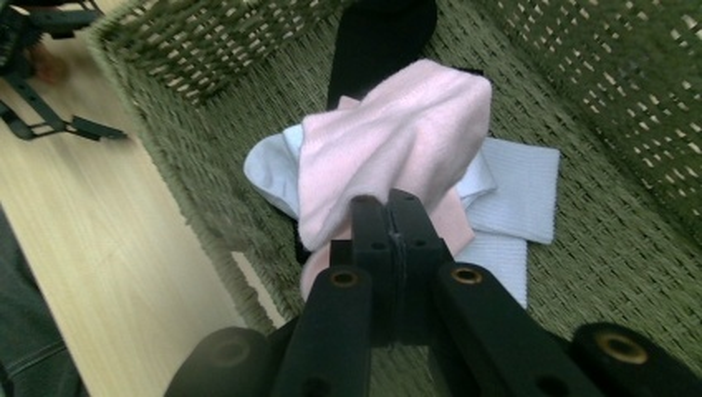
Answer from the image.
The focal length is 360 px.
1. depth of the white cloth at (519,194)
approximately 25.3 centimetres
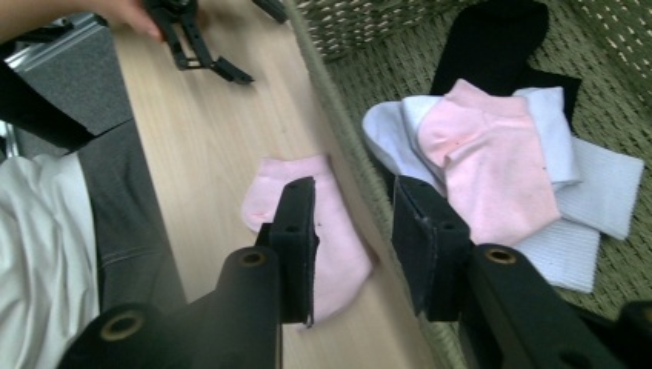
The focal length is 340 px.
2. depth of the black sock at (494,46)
approximately 30.0 centimetres
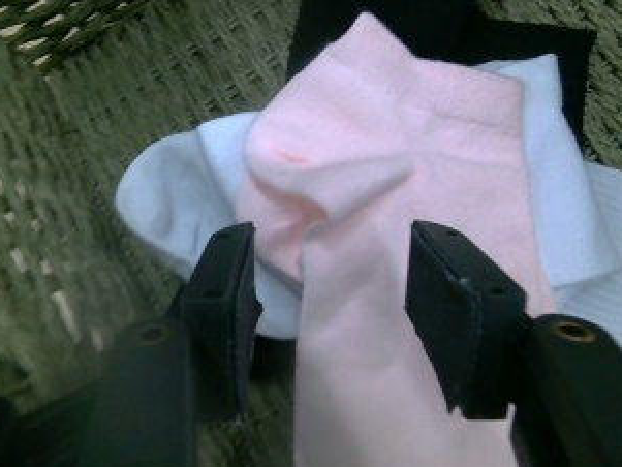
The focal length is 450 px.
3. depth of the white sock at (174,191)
approximately 17.4 centimetres
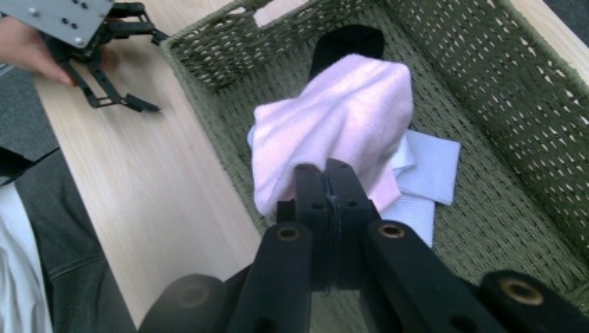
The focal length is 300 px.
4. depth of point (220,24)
approximately 27.6 centimetres
